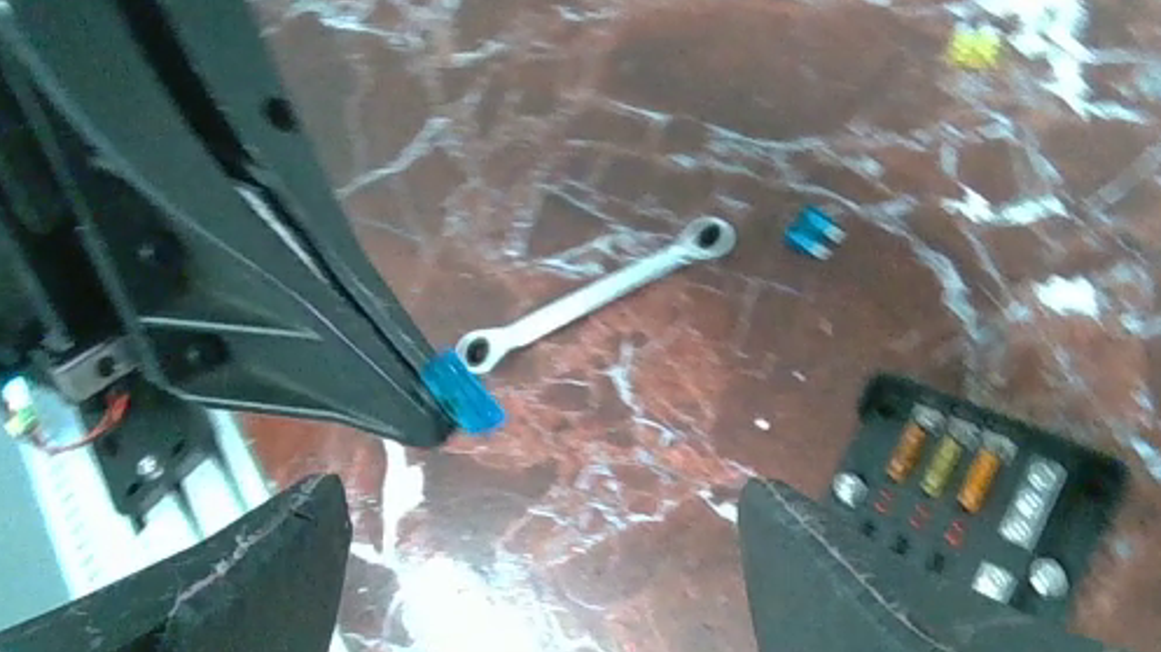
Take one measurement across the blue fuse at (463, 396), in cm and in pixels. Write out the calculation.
True size ≈ 1.9 cm
Edges: (431, 359), (491, 428)
Apparent size = √((491 − 431)² + (428 − 359)²) = 91 px
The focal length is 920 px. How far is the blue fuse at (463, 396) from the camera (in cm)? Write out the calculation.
Distance = focal length × true size / apparent size = 920 × 1.9 / 91 = 19.2 cm
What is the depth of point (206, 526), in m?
0.475
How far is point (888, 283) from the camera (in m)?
0.366
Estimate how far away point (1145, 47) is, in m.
0.353
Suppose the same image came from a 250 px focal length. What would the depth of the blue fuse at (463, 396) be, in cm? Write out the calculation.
Distance = focal length × true size / apparent size = 250 × 1.9 / 91 = 5.2 cm
